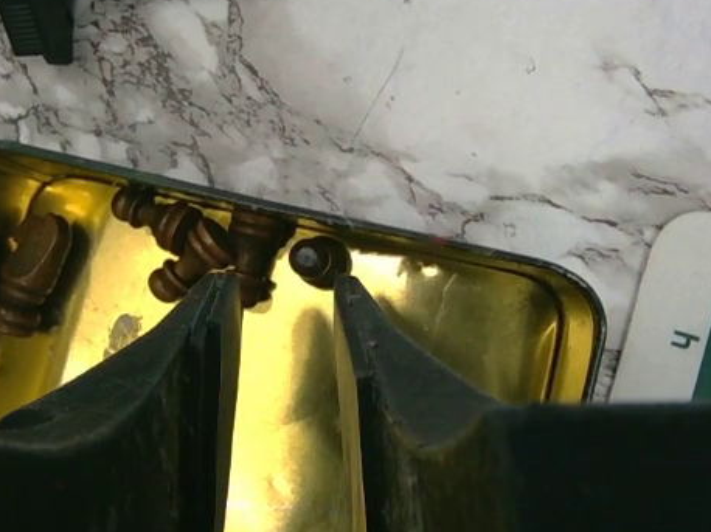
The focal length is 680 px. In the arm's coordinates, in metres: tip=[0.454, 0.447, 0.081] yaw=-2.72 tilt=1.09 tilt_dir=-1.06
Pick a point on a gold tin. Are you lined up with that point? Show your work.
Gold tin: pixel (499, 309)
Going straight down, the gripper lands at: (322, 305)
Offset right in the image ~ 0.051 m
Offset up in the image ~ -0.002 m
Image right, in the arm's axes = (cos(yaw), sin(yaw)) = (cos(-2.72), sin(-2.72)) = (-0.912, -0.409)
Image up, in the arm's axes = (-sin(yaw), cos(yaw)) = (0.409, -0.912)
Move = offset right * image right + offset up * image up = 0.051 * (-0.912, -0.409) + (-0.002) * (0.409, -0.912) = (-0.047, -0.019) m
Target = tip + move = (0.454, 0.447) + (-0.047, -0.019) = (0.407, 0.428) m
Length of the move = sqrt((-0.047)**2 + (-0.019)**2) = 0.051 m
Lined up (within 0.02 m)? 0.051 >= 0.02, so no
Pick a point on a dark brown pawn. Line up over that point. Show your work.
Dark brown pawn: pixel (31, 266)
Going straight down, the gripper lands at: (322, 305)
Offset right in the image ~ -0.088 m
Offset up in the image ~ 0.012 m
Image right, in the arm's axes = (cos(yaw), sin(yaw)) = (cos(-2.72), sin(-2.72)) = (-0.912, -0.409)
Image up, in the arm's axes = (-sin(yaw), cos(yaw)) = (0.409, -0.912)
Move = offset right * image right + offset up * image up = -0.088 * (-0.912, -0.409) + 0.012 * (0.409, -0.912) = (0.085, 0.025) m
Target = tip + move = (0.454, 0.447) + (0.085, 0.025) = (0.539, 0.472) m
Length of the move = sqrt(0.085**2 + 0.025**2) = 0.089 m
Lined up before moving (within 0.02 m)? 0.089 >= 0.02, so no
